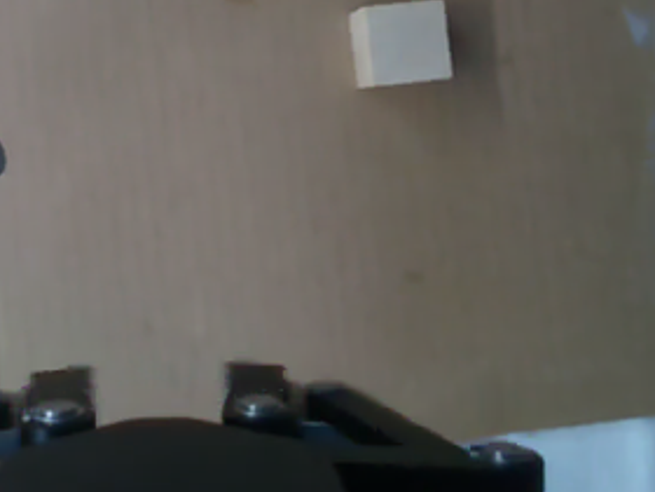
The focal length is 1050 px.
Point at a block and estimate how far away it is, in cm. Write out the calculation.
Location: (401, 48)
Opposite edges: (354, 49), (447, 37)
Span in pixels = sqrt((447 - 354)^2 + (49 - 37)^2) = 94 px
True span ≈ 3.5 cm
Depth = focal length * true span / span in pixels = 1050 * 3.5 / 94 = 39.1 cm
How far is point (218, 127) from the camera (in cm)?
42.1
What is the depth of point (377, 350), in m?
0.42
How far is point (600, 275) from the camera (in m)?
0.42
